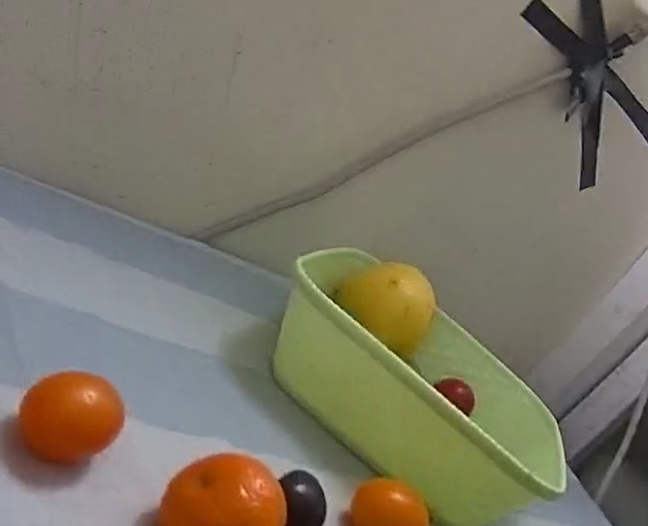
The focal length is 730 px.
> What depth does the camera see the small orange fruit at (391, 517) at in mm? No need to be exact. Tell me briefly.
It's roughly 279 millimetres from the lens.
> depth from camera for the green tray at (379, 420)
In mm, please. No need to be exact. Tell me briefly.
I'd say 329 millimetres.
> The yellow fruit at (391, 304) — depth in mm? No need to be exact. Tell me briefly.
Depth: 418 millimetres.
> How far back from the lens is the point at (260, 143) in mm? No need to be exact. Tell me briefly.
The depth is 442 millimetres.
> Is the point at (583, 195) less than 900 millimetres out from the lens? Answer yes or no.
Yes.
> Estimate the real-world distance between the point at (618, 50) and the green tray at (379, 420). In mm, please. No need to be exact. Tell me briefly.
My estimate is 355 millimetres.
